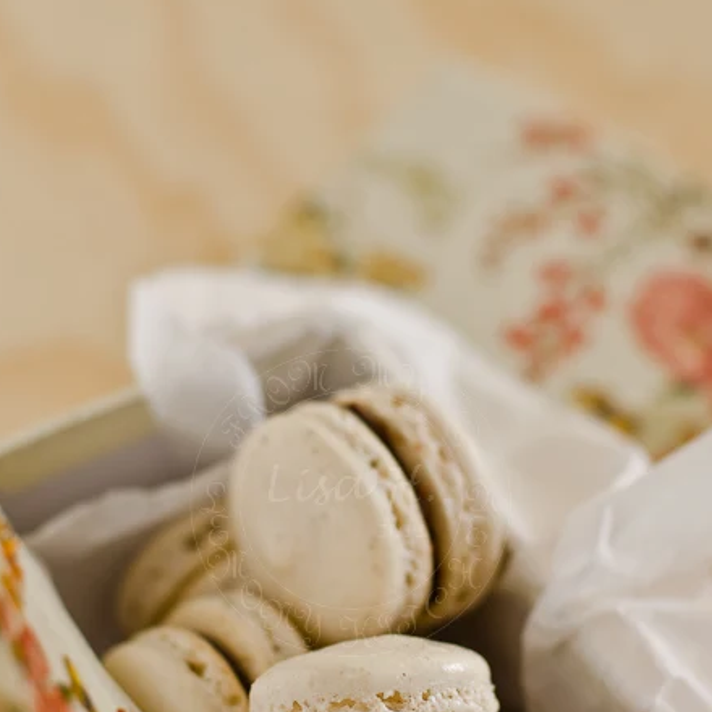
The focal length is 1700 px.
Q1. Hey, how wide's the macaron at 364,513?
A1. Approximately 2.0 inches

Q2. the depth at the macaron at 364,513?
A2. Approximately 12.3 inches

